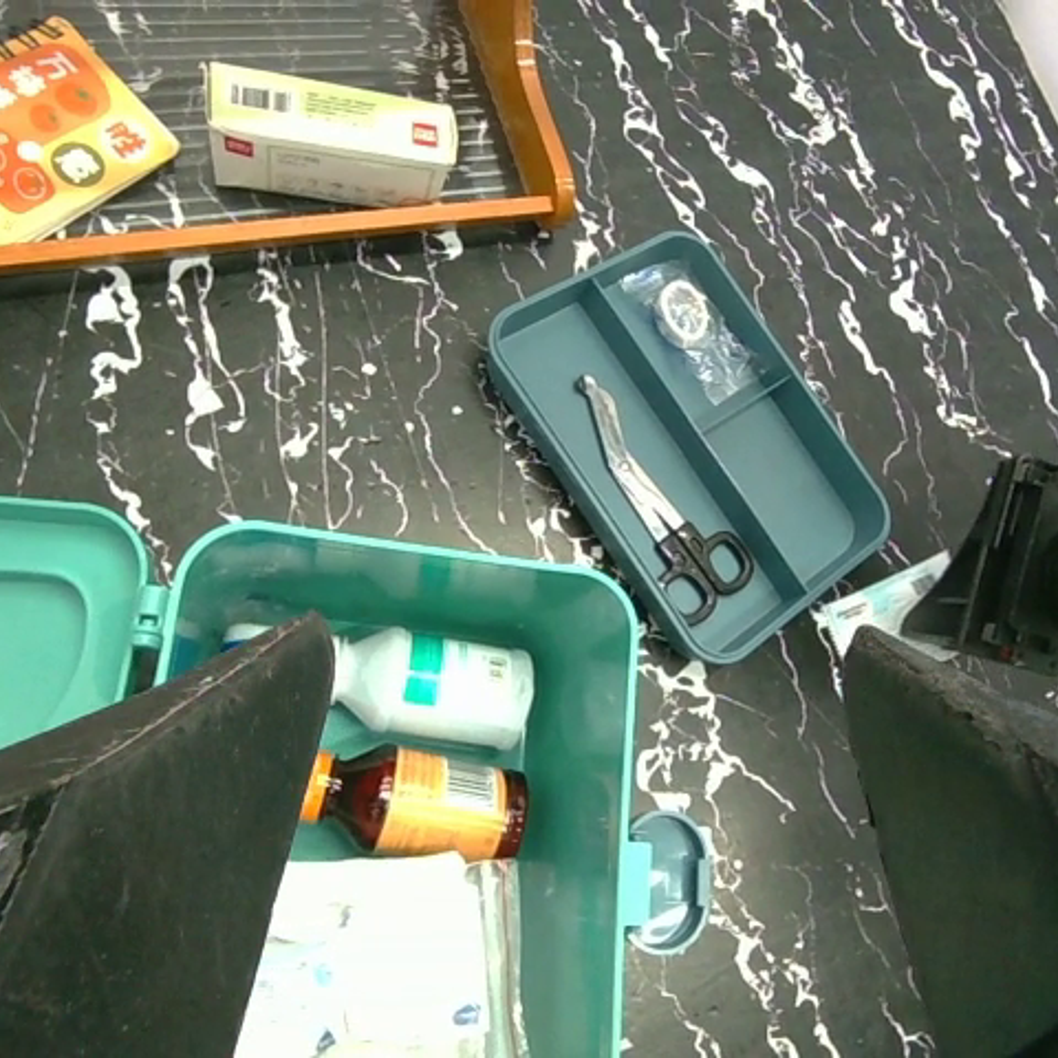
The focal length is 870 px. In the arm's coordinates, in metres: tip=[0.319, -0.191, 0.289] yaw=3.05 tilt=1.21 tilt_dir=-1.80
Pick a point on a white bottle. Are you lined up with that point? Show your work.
White bottle: at (419, 684)
Spot straight below the gripper: (387, 745)
Gap right in the picture: about 0.009 m
Gap up in the picture: about 0.024 m
Picture right, in the arm's axes = (cos(yaw), sin(yaw)) = (cos(3.05), sin(3.05)) = (-0.996, 0.091)
Picture up, in the arm's axes = (-sin(yaw), cos(yaw)) = (-0.091, -0.996)
Move = gap right * picture right + gap up * picture up = 0.009 * (-0.996, 0.091) + 0.024 * (-0.091, -0.996) = (-0.011, -0.023) m
Goal = tip + move = (0.319, -0.191) + (-0.011, -0.023) = (0.308, -0.214) m
Distance to move = sqrt((-0.011)^2 + (-0.023)^2) = 0.025 m
Lined up (within 0.02 m)? 0.025 >= 0.02, so no
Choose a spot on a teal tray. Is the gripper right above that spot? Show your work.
Teal tray: at (757, 463)
Spot straight below the gripper: (387, 745)
Gap right in the picture: about 0.199 m
Gap up in the picture: about 0.168 m
Picture right, in the arm's axes = (cos(yaw), sin(yaw)) = (cos(3.05), sin(3.05)) = (-0.996, 0.091)
Picture up, in the arm's axes = (-sin(yaw), cos(yaw)) = (-0.091, -0.996)
Move = gap right * picture right + gap up * picture up = 0.199 * (-0.996, 0.091) + 0.168 * (-0.091, -0.996) = (-0.213, -0.149) m
Goal = tip + move = (0.319, -0.191) + (-0.213, -0.149) = (0.106, -0.340) m
Distance to move = sqrt((-0.213)^2 + (-0.149)^2) = 0.260 m
Lined up (within 0.02 m)? 0.260 >= 0.02, so no
